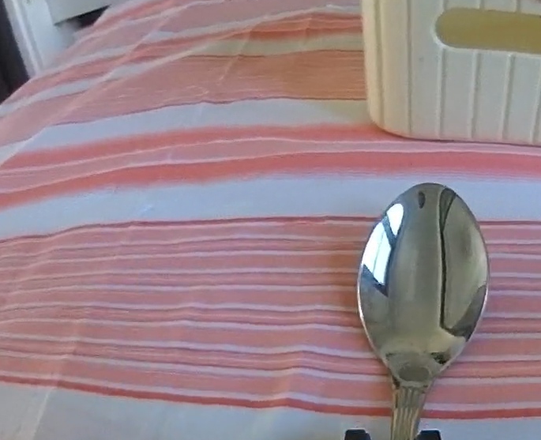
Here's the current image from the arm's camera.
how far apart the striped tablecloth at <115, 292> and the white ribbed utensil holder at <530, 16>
I'd say 7.7 inches.

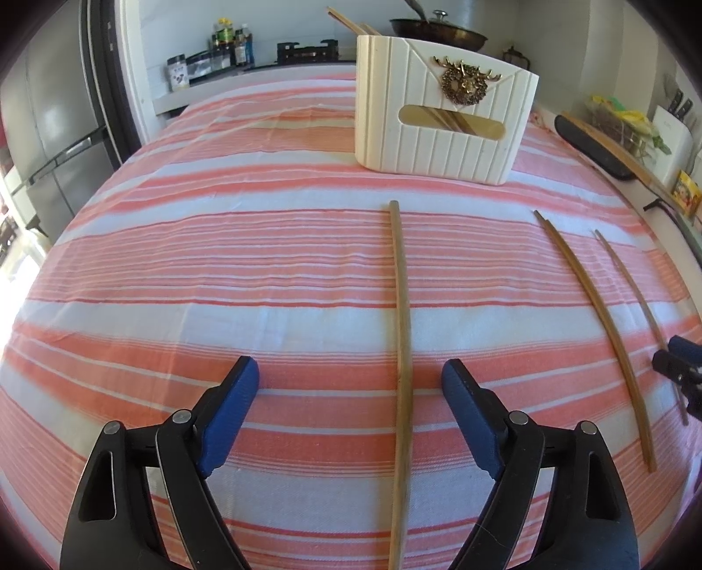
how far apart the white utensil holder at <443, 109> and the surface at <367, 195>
I'd say 3.9 inches.

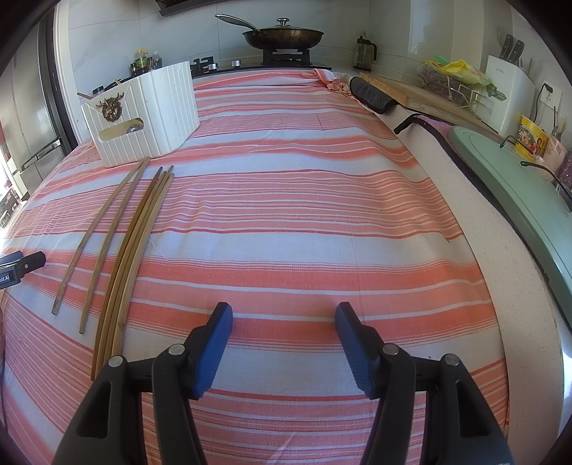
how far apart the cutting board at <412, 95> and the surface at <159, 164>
I'd say 14.7 inches.

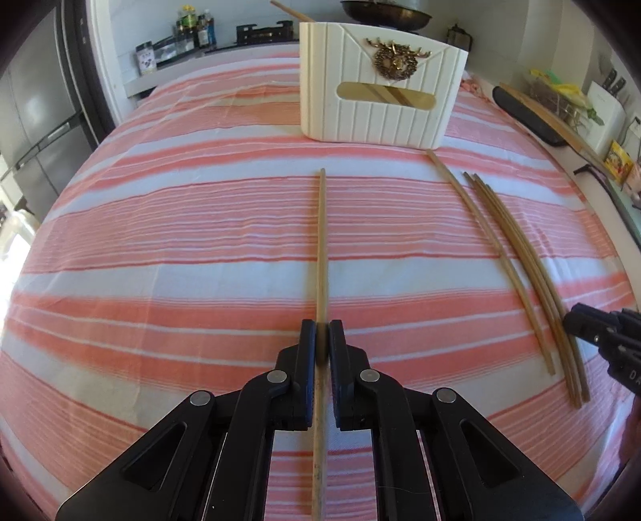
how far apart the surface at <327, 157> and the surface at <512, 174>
I'd say 9.2 inches.

